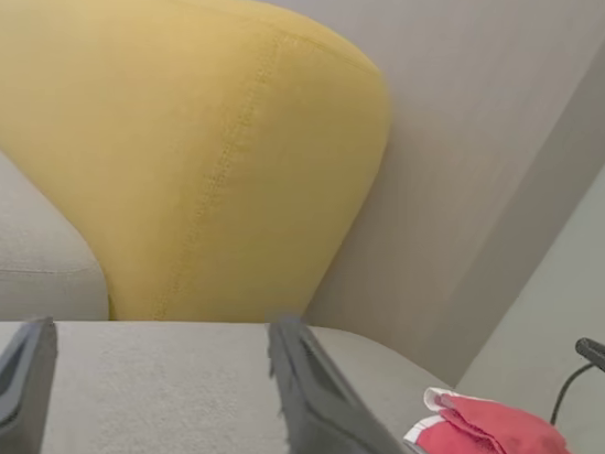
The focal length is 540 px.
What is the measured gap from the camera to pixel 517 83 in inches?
29.60

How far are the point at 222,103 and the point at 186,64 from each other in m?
0.081

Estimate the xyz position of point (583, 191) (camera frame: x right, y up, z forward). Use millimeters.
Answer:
(394, 47, 901)

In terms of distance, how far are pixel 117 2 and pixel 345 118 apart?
1.244 ft

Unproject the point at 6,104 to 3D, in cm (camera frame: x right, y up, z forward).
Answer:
(-53.5, 23.4, 91.6)

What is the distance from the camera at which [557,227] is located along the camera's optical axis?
907 mm

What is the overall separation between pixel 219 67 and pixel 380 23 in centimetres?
34.4

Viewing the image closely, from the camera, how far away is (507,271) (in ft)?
2.807

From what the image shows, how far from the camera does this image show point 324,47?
0.658 metres

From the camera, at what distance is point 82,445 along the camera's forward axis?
0.850 feet

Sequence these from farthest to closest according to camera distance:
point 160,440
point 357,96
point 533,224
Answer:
point 533,224
point 357,96
point 160,440

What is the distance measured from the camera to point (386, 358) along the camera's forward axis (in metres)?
0.673

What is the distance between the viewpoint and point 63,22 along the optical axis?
0.831 meters

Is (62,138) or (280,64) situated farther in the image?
(62,138)

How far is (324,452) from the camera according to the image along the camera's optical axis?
0.249ft

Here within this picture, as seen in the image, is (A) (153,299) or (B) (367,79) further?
(B) (367,79)

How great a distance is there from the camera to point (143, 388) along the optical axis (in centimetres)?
34.0

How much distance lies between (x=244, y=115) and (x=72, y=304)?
0.286 meters

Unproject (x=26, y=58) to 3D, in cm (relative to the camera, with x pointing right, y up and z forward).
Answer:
(-47.4, 30.1, 88.8)

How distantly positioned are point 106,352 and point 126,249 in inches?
12.20

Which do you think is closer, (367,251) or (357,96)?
(357,96)

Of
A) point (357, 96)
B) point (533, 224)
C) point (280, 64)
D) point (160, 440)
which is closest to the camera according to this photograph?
point (160, 440)
